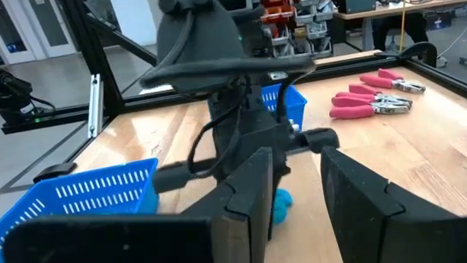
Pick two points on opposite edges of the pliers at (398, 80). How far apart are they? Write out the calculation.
Real span: about 11.4 cm
Endpoints: (363, 75), (418, 84)
Apparent span = sqrt((418 - 363)^2 + (84 - 75)^2) = 56 px
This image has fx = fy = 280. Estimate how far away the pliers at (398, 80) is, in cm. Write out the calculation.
Distance = focal length * real span / apparent span = 280 * 11.4 / 56 = 57.0 cm
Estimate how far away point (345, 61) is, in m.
0.737
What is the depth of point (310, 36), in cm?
218.1
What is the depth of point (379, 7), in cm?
217.9
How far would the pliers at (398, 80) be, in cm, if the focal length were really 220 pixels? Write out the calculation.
Distance = focal length * real span / apparent span = 220 * 11.4 / 56 = 44.8 cm
